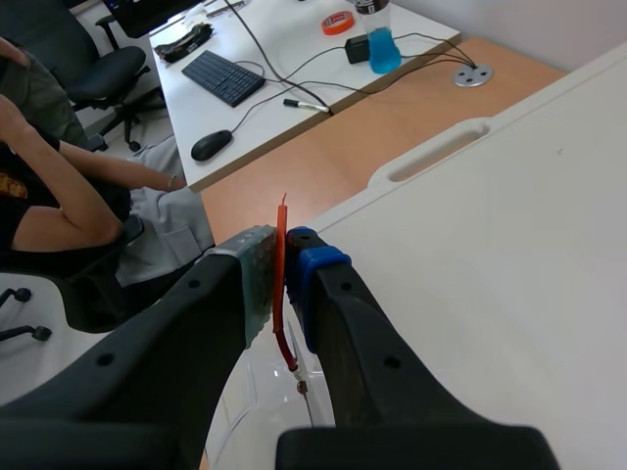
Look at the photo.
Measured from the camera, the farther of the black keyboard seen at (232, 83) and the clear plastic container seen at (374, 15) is the black keyboard.
